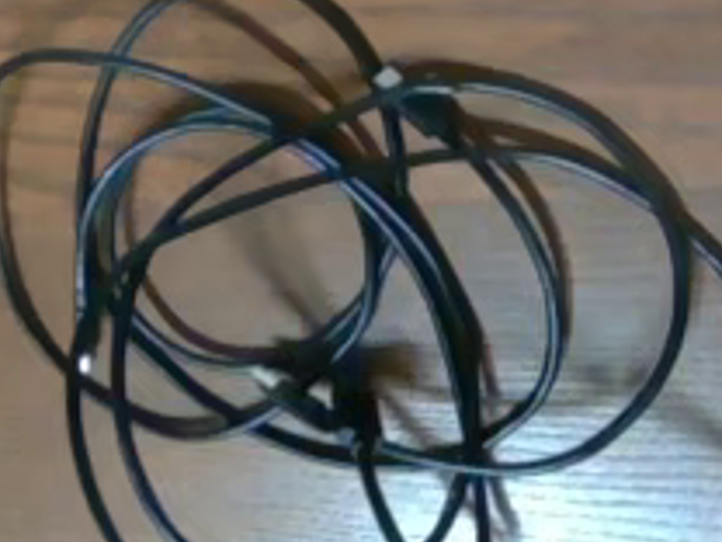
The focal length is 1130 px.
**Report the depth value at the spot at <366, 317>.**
38.1 centimeters.

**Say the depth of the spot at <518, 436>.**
37.6 centimeters.

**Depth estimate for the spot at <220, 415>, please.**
40.8 centimeters.

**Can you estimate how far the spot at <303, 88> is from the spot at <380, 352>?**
9.3 centimeters.

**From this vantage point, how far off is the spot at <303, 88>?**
38.3 centimeters.

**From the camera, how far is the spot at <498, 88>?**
36.0 centimeters.

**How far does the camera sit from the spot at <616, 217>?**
35.7 centimeters.

